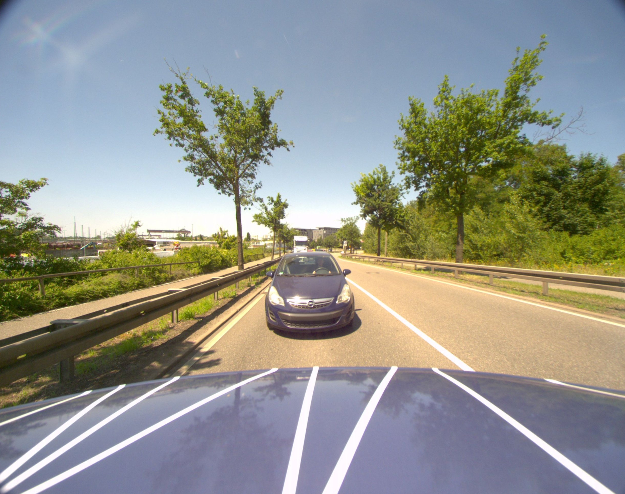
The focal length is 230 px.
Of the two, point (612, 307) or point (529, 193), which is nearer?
point (612, 307)

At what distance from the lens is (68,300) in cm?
616

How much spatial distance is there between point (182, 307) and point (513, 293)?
9155 millimetres

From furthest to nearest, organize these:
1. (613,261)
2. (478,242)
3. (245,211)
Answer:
1. (478,242)
2. (613,261)
3. (245,211)

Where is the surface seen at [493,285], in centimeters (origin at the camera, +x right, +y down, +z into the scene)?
(716, 153, 904)

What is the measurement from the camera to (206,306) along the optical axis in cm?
622

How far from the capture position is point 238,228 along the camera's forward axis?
36.5ft

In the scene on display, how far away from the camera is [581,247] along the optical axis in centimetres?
1447

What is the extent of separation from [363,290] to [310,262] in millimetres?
4266

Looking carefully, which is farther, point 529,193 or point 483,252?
point 529,193

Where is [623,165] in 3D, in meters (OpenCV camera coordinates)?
(40.67, -10.64, 29.77)

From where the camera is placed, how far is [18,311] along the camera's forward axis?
16.7ft

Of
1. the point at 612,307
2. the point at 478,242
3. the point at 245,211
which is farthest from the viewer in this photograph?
the point at 478,242

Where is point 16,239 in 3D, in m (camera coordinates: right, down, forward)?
(-9.06, -0.23, 7.28)

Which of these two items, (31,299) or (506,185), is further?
(506,185)

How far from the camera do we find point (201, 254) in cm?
1409

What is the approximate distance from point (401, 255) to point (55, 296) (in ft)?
100

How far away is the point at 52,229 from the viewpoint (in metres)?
7.80

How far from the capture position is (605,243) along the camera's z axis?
1604 centimetres

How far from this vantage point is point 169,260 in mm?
14377

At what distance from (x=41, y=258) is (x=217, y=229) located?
20874mm

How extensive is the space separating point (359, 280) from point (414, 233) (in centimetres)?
1893

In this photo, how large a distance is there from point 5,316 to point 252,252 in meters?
26.4
